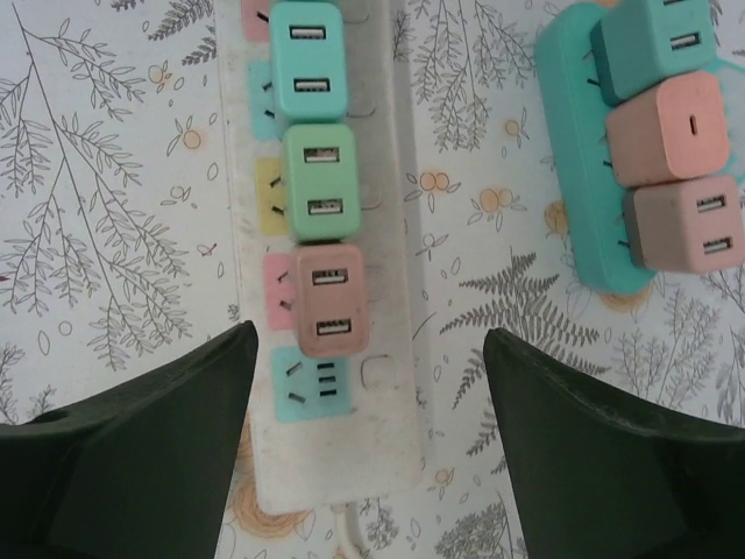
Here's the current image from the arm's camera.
(1) Turned a quarter turn counterclockwise, would the white socket strip sit above the teal plug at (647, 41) in the picture? Answer in JSON.
Solution: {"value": "no"}
(2) Moving a pointer leftward across the image, is the white socket strip reached after the teal plug? Answer in JSON.
Solution: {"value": "yes"}
